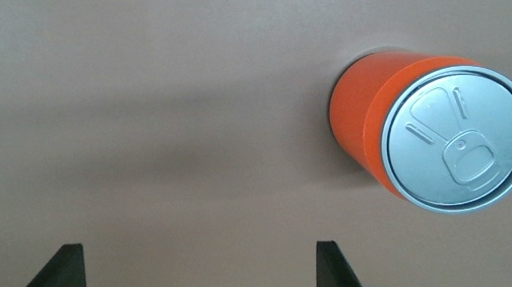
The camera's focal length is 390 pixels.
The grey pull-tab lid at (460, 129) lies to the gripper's right.
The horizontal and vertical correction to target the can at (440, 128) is 24 cm right and 0 cm up.
